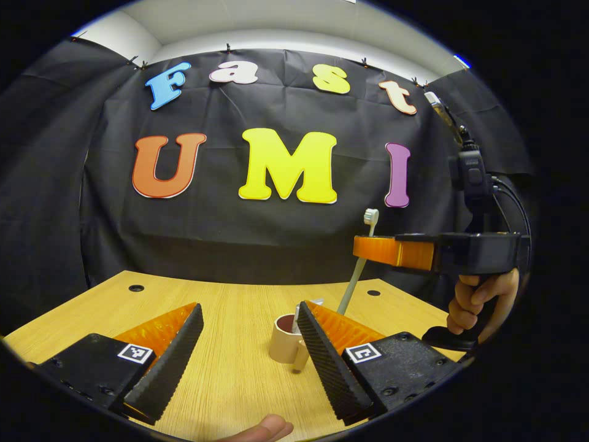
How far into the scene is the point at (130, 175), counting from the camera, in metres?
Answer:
about 0.520 metres
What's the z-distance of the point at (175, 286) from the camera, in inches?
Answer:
about 19.7 inches
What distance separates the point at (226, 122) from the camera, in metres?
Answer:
about 0.622 metres
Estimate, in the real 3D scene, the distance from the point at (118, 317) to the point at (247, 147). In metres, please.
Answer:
about 0.701 metres
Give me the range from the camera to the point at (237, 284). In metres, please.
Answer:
about 0.620 metres
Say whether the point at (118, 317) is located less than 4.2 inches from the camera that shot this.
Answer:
nope
